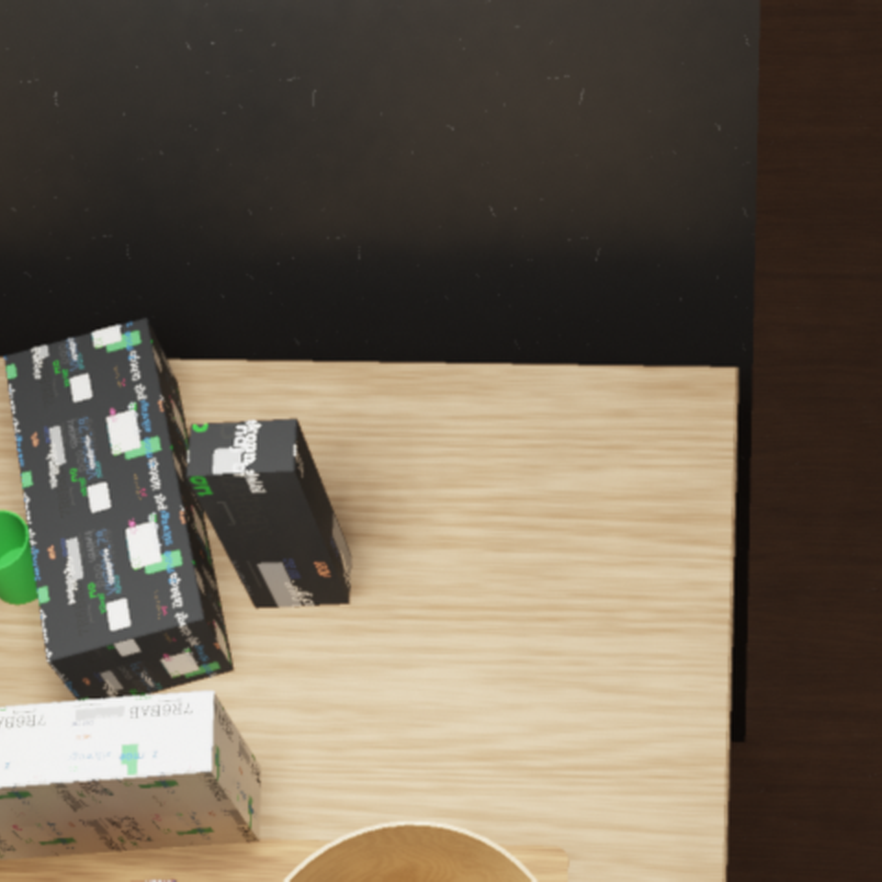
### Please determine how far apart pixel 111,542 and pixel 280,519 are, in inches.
About 5.0 inches

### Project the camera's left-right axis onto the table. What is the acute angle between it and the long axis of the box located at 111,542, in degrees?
About 77°

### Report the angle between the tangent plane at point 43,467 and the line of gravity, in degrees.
About 90°

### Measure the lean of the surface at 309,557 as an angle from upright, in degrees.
About 0°

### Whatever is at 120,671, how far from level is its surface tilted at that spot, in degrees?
About 90°

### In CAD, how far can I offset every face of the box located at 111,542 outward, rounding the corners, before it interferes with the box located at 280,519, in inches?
About 0.8 inches

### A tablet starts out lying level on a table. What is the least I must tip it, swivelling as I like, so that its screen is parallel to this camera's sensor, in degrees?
About 30°

